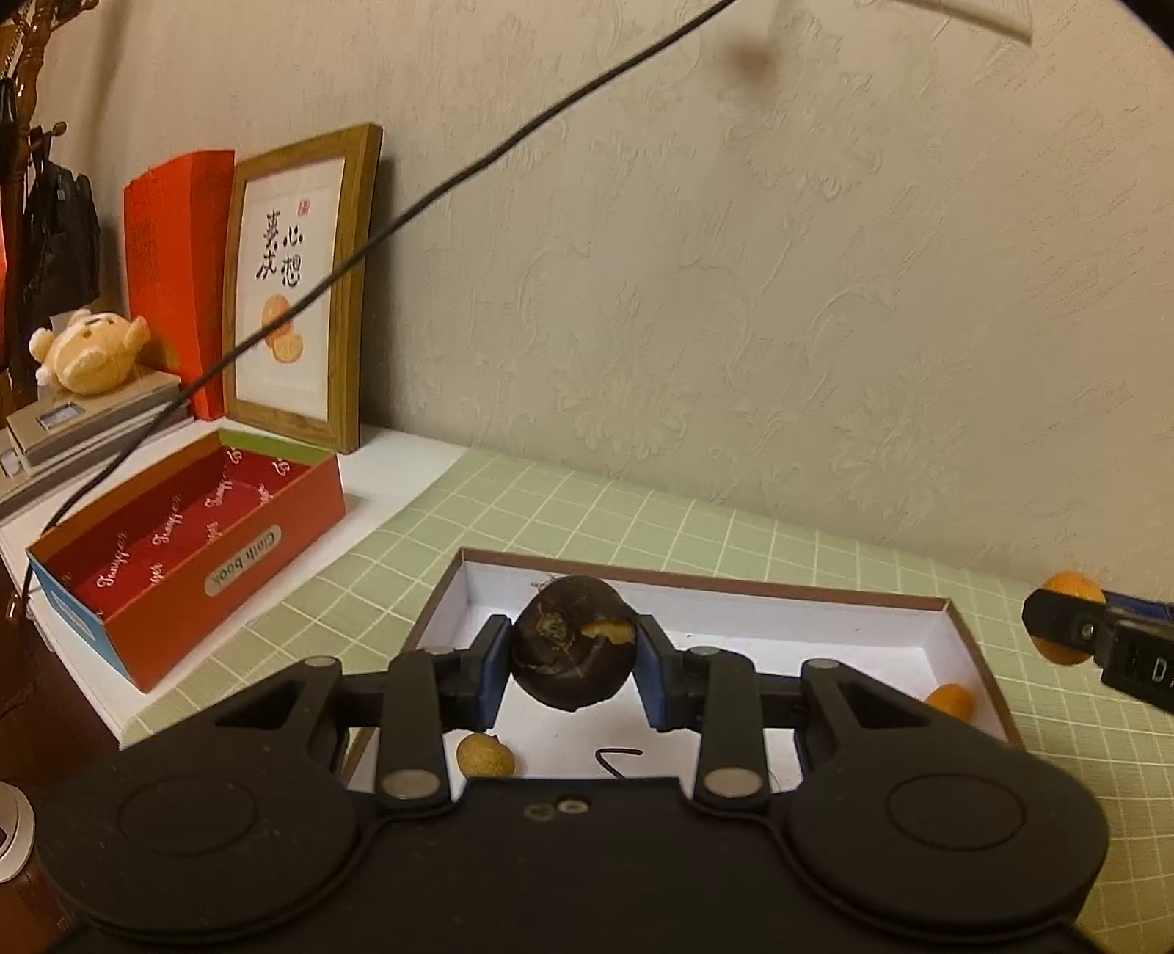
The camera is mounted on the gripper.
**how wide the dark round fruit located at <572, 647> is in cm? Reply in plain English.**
Looks like 3.3 centimetres.

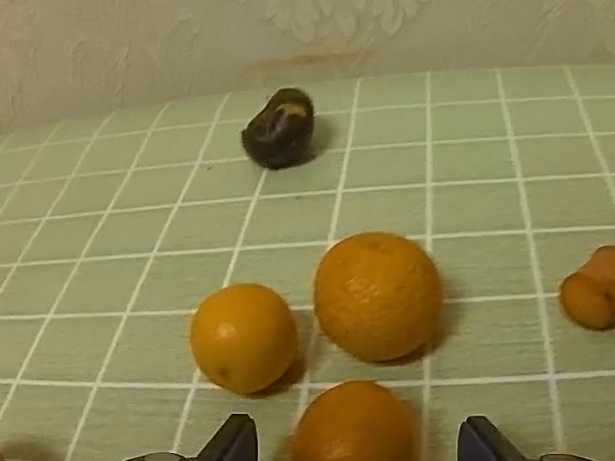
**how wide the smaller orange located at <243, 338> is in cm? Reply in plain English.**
Looks like 3.3 centimetres.

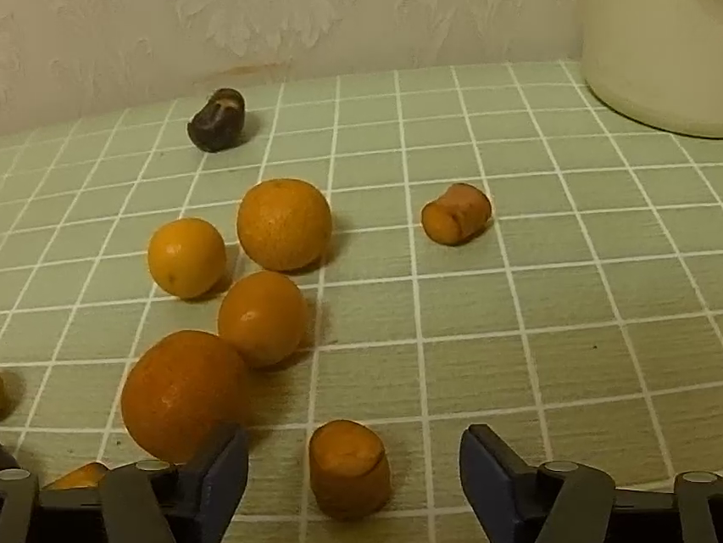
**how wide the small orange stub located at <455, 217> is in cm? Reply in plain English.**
Looks like 3.0 centimetres.

